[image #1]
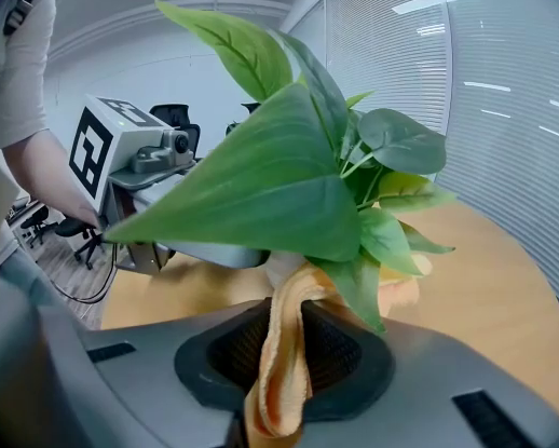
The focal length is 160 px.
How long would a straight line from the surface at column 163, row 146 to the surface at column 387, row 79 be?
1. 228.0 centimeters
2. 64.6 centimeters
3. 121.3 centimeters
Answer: 3
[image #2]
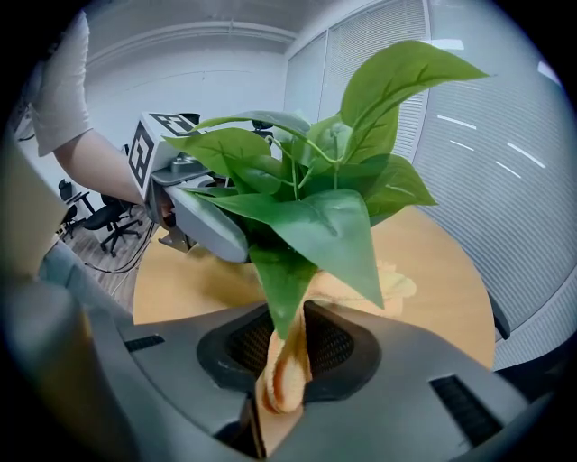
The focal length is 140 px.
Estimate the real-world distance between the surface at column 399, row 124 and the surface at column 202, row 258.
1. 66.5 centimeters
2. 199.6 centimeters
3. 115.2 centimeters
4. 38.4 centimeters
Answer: 3
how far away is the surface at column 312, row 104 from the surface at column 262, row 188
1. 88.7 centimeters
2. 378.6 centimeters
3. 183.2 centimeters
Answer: 3
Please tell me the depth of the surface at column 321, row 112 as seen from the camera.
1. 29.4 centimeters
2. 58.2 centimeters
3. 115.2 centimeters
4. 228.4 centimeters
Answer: 3
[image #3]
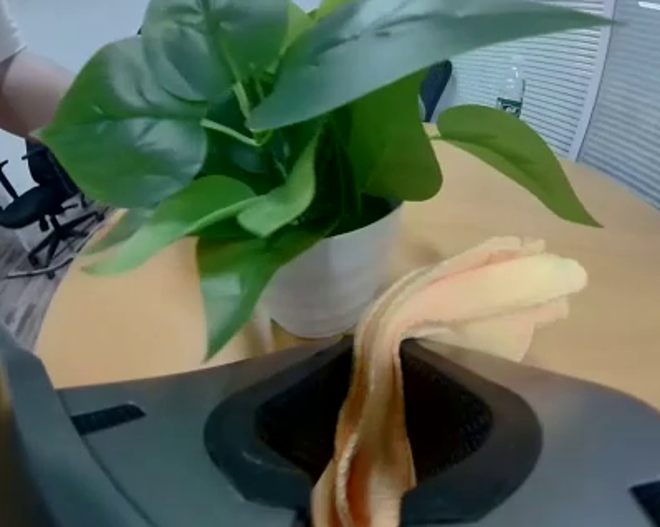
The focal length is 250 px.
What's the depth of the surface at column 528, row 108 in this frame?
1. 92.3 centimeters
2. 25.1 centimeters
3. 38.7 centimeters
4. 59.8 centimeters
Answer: 4
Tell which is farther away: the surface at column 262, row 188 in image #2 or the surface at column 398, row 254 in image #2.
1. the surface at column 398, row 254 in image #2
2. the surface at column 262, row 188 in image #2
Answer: 1
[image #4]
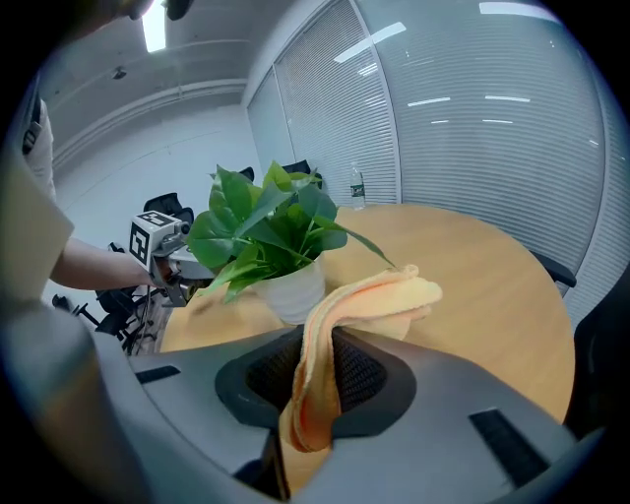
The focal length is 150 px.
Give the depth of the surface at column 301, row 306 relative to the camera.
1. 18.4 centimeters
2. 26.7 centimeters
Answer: 1
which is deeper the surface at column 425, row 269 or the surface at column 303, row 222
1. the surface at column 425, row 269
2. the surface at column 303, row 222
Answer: 1
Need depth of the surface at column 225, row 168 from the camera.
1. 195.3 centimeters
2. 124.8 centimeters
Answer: 1
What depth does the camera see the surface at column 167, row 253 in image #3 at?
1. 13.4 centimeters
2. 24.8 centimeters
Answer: 2
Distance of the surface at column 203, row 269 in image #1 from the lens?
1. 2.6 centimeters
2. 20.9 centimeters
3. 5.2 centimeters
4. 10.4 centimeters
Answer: 2
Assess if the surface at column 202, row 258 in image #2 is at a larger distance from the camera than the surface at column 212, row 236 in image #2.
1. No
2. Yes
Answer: 2
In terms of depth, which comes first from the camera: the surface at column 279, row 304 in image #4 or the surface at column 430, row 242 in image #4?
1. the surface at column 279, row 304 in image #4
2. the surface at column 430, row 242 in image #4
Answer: 1
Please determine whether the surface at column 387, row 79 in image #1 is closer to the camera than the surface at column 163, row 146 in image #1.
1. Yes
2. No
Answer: 2
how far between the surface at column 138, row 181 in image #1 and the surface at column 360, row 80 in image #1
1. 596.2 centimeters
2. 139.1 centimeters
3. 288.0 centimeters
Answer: 2
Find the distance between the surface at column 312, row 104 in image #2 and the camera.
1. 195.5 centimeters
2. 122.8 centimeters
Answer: 2
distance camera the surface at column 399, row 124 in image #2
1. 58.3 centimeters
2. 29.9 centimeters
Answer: 1
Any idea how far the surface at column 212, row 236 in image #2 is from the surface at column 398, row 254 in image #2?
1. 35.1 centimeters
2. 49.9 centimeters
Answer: 1
